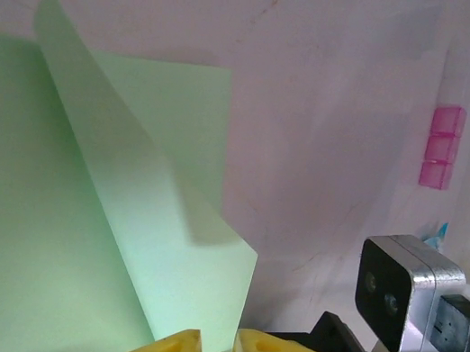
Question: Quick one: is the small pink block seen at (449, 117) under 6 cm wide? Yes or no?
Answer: Yes

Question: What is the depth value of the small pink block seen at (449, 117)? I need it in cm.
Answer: 36.5 cm

